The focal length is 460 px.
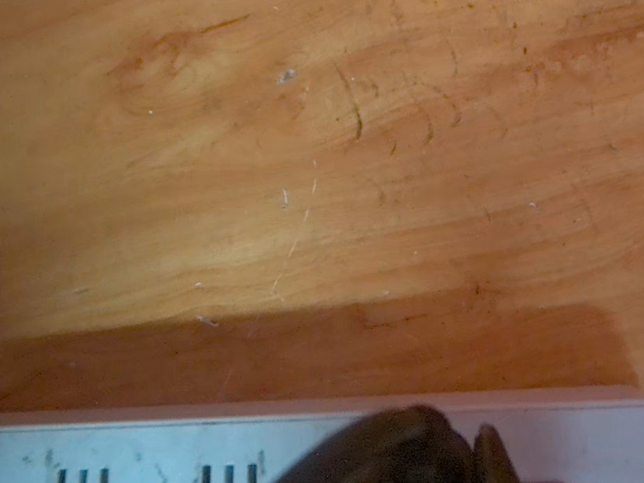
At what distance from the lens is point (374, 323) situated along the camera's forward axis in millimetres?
156

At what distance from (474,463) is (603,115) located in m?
0.115

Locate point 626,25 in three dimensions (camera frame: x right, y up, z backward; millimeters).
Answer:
(105, 70, -137)

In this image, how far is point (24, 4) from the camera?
0.226m

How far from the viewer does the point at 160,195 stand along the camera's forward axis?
190 mm

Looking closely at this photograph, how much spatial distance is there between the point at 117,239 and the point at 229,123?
57 millimetres

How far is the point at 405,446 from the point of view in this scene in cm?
8.5

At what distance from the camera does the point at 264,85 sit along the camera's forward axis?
18.2cm

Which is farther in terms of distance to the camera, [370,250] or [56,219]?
[56,219]

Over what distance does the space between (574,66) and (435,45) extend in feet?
0.165

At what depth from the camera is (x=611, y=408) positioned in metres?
0.106

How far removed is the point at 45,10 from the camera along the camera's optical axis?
0.727 ft

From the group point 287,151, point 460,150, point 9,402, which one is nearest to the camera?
point 460,150

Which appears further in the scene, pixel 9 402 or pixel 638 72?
pixel 9 402

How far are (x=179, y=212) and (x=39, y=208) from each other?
5.8 cm

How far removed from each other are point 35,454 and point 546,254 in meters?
0.157

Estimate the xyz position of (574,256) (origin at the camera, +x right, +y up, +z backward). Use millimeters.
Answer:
(80, -5, -136)

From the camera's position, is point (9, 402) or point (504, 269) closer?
point (504, 269)

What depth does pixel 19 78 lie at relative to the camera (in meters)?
0.220

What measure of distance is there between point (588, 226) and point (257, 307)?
114mm

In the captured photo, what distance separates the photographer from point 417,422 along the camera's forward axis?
87 mm

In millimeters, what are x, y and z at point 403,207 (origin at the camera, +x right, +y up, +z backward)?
(29, 11, -157)

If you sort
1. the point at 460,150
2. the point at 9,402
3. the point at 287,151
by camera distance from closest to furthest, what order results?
the point at 460,150
the point at 287,151
the point at 9,402
